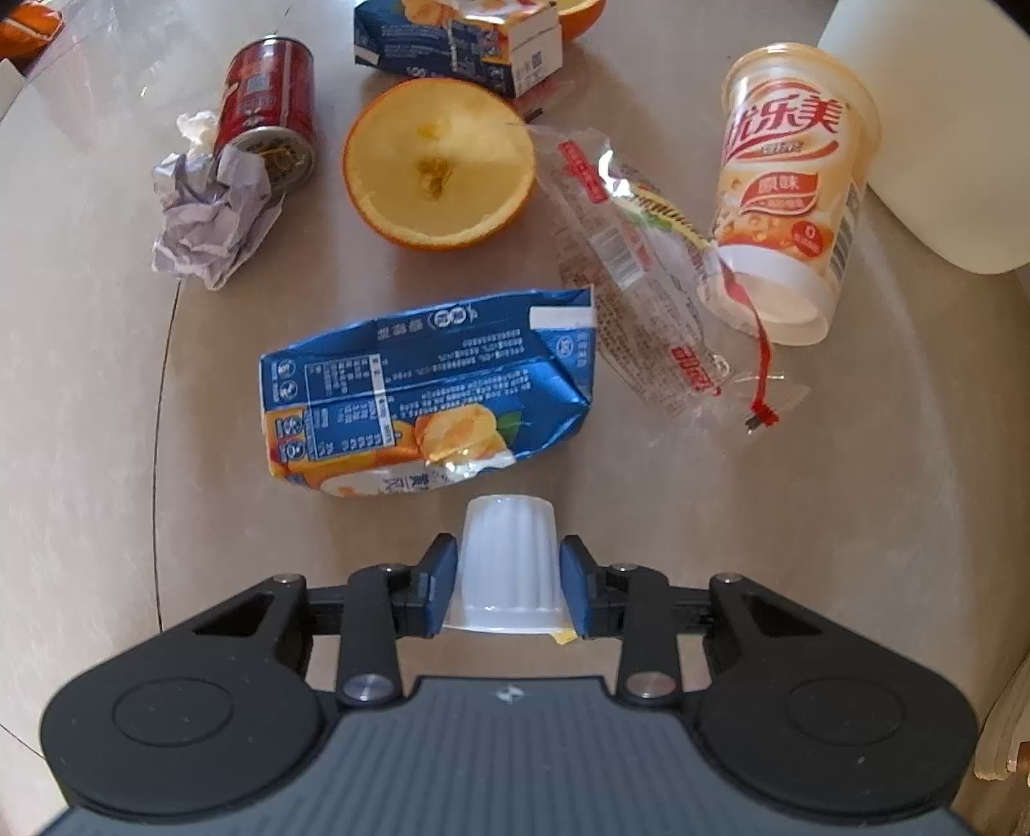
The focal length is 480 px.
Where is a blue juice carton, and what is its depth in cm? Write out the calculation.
Location: (434, 396)
Edge pixels: (416, 311), (450, 483)
Apparent size = √((450 − 416)² + (483 − 311)²) = 175 px
Real size ≈ 5.4 cm
Depth = focal length × real size / apparent size = 480 × 5.4 / 175 = 14.8 cm
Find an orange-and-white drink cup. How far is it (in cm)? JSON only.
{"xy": [803, 126], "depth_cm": 13.2}
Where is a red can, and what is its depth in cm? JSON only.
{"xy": [270, 80], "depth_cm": 15.0}
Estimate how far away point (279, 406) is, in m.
0.134
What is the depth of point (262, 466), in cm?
15.7
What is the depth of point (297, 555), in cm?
15.3
